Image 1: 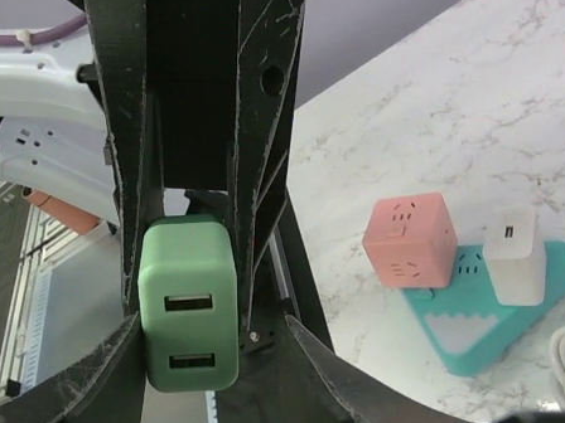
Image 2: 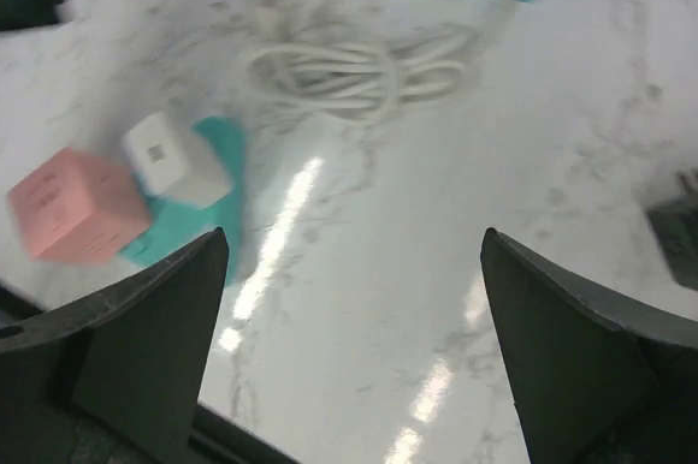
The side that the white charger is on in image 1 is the right.
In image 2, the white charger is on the left.
